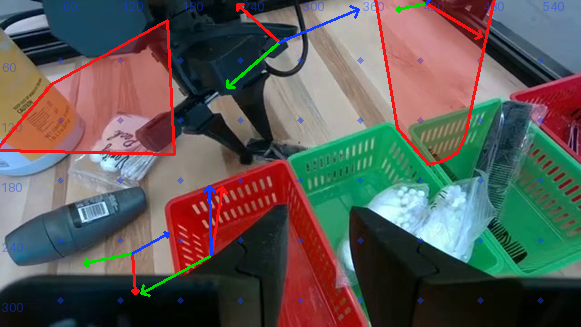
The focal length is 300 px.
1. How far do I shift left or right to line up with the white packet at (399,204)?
Best guess: 7cm right.
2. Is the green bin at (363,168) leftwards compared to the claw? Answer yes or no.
no
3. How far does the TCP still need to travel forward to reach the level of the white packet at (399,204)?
9cm or so.
